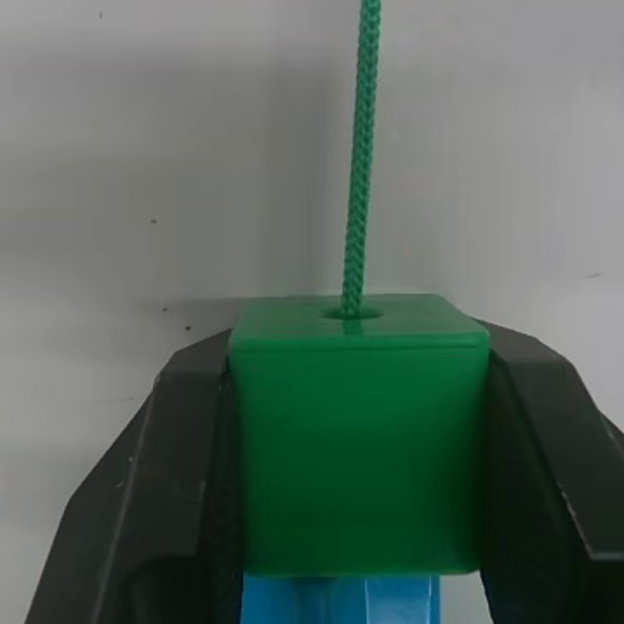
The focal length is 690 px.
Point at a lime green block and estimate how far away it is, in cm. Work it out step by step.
Pixel: (362, 411)
Edges: (359, 321), (363, 573)
Size in the image = sqrt((363 - 359)^2 + (573 - 321)^2) = 252 px
Physical size: about 3.0 cm
Distance = focal length * physical size / size in the image = 690 * 3.0 / 252 = 8.2 cm
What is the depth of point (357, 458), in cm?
7.6
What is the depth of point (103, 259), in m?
0.105
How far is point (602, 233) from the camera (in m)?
0.101
